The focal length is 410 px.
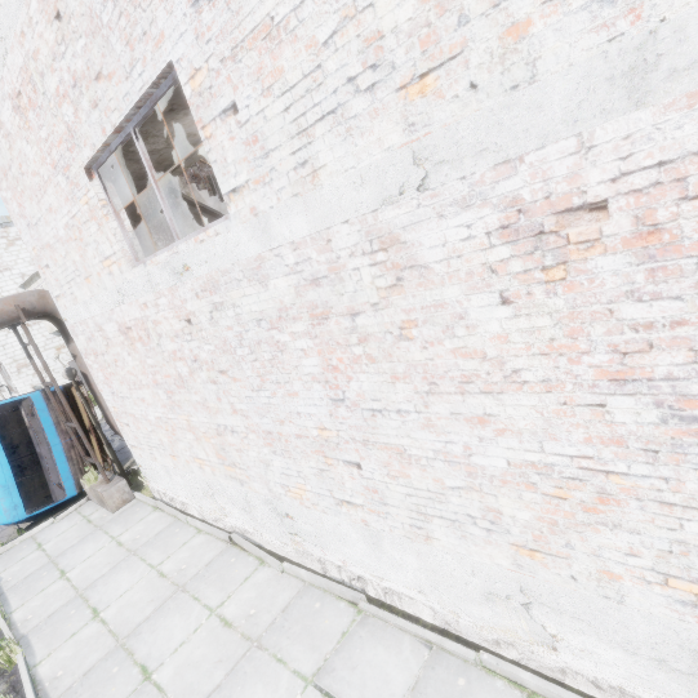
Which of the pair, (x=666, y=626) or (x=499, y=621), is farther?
(x=499, y=621)

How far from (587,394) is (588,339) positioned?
0.36 m

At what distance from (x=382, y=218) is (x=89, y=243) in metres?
5.27

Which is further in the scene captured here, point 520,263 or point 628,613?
point 628,613

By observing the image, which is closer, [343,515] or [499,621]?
[499,621]

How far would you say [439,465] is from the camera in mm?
3624

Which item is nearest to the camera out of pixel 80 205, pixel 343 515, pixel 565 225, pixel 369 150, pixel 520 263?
pixel 565 225

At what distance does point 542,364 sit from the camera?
9.00 feet

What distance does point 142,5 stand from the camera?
3.59m

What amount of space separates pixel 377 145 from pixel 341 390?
7.04ft

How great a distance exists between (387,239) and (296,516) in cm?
414

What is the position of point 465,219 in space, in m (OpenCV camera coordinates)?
(0.72, -0.81, 2.67)

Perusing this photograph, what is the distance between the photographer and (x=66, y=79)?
4.75 meters

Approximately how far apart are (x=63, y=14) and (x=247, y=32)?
284 cm

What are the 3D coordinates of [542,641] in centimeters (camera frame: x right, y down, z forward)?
(171, 262, 372)

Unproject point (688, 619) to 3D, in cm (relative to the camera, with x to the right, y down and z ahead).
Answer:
(225, 181, 283)

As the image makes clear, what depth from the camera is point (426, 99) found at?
99.7 inches

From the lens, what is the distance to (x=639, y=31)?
1917 mm

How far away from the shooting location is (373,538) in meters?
4.67

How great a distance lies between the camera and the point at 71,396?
36.5ft

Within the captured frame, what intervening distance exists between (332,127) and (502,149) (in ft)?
4.00

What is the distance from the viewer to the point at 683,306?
7.22 ft

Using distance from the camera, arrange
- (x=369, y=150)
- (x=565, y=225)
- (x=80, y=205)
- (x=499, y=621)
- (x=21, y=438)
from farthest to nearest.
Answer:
(x=21, y=438) > (x=80, y=205) > (x=499, y=621) > (x=369, y=150) > (x=565, y=225)
